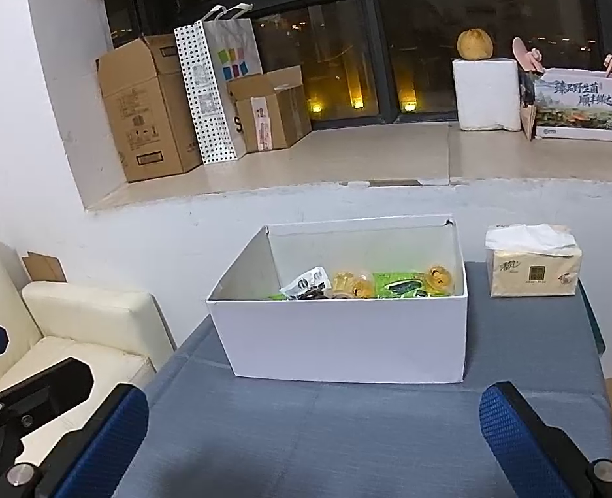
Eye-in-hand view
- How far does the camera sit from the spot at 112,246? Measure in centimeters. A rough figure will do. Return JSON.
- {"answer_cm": 101}
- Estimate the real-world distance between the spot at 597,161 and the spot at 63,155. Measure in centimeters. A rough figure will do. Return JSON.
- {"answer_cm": 125}
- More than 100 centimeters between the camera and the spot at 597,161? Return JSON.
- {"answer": false}
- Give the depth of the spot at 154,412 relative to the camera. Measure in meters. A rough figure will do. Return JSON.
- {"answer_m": 0.46}
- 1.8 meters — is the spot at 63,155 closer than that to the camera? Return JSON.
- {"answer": true}
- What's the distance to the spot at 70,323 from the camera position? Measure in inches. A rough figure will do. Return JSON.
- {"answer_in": 44}
